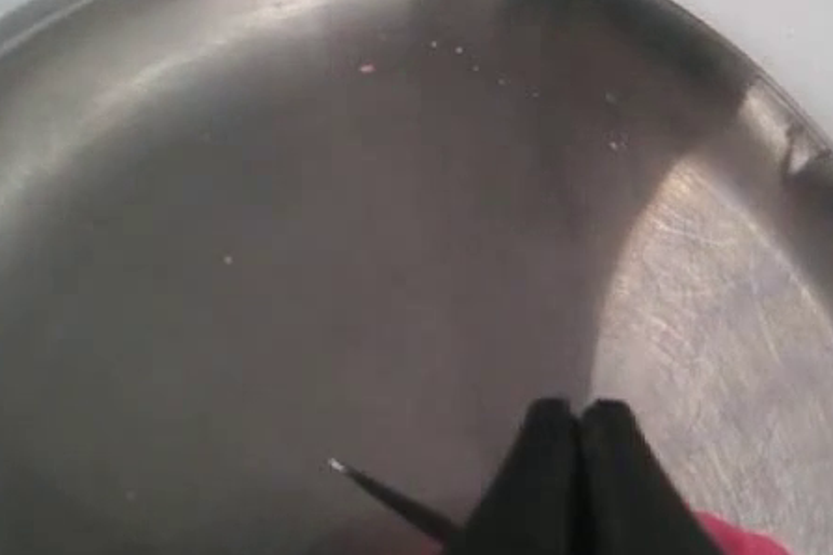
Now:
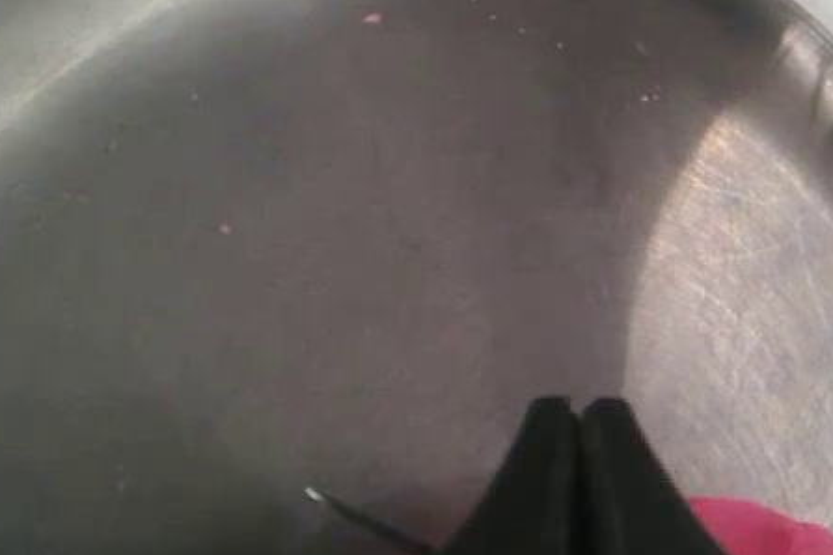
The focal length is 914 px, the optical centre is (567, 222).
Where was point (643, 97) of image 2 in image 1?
[611, 143]
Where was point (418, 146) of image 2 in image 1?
[404, 186]
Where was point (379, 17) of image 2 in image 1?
[373, 67]
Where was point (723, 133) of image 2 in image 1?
[685, 178]
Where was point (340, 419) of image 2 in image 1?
[328, 436]
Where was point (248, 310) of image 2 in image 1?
[246, 334]
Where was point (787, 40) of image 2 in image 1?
[742, 93]
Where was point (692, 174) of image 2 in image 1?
[655, 215]
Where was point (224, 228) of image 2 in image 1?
[226, 258]
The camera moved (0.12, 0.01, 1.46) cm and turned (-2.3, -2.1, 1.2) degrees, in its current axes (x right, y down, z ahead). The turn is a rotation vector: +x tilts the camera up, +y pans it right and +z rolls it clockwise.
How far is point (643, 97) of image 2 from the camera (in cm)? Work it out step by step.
In image 1: (611, 143)
Lens distortion: small
Corrected for the turn = (611, 143) rotated by (2.3, 2.1, -1.2) degrees = (643, 104)
Parallax in y = 104 - 97 = 7 px, too small to triangulate
Estimated depth ≈ 18.9 cm
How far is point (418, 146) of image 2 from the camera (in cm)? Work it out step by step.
In image 1: (404, 186)
Lens distortion: small
Corrected for the turn = (404, 186) rotated by (2.3, 2.1, -1.2) degrees = (437, 153)
Parallax in x = 437 - 418 = 19 px
Pixels from centre = 437 - 567 = -130 px
Depth = (focal length * move right - pixels from centre * move ahead) / parallax = (914 * 0.12 - (-130) * 1.46) / 19 = (109.68 - (-189.8)) / 19 = 299.48 / 19 = 15.8 cm
